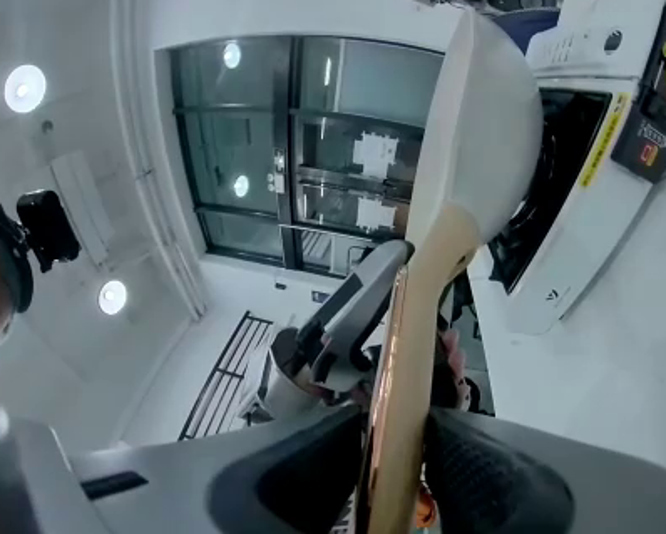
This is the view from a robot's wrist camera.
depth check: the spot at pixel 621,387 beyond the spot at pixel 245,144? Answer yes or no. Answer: No.
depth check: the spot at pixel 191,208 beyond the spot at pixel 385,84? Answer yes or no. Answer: Yes.
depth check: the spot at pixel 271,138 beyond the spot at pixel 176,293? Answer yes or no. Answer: No.
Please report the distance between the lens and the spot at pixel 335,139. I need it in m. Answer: 3.02
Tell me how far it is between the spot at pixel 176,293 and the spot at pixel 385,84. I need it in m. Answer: 5.04
